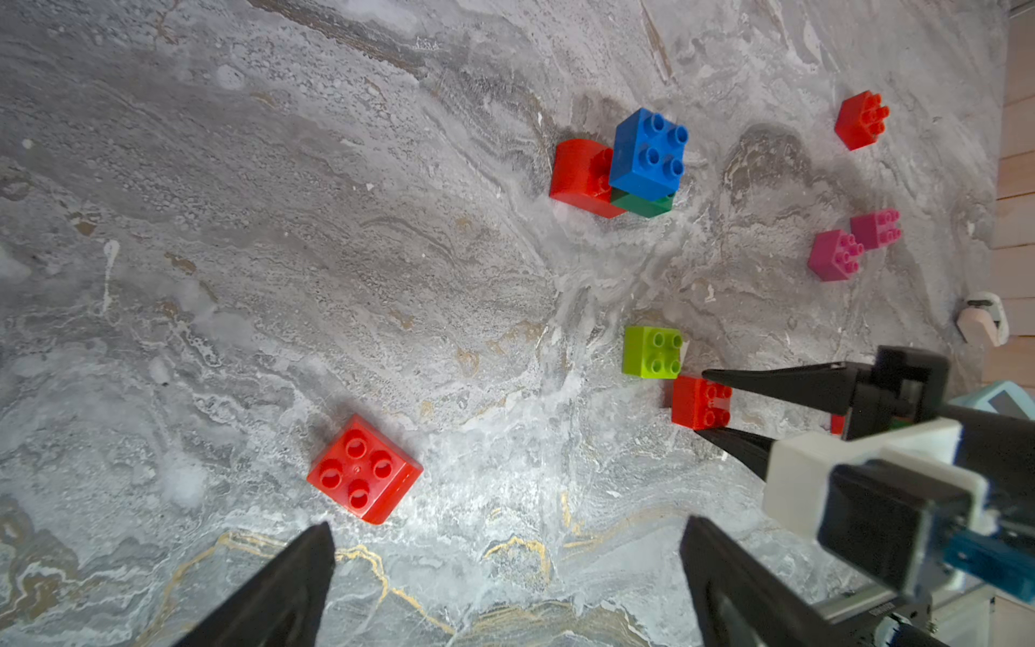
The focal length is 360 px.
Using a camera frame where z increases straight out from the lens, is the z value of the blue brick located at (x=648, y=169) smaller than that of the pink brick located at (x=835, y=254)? yes
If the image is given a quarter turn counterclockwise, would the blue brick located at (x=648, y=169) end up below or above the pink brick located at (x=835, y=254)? below
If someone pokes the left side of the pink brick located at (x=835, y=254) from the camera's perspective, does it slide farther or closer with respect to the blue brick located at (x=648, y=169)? farther
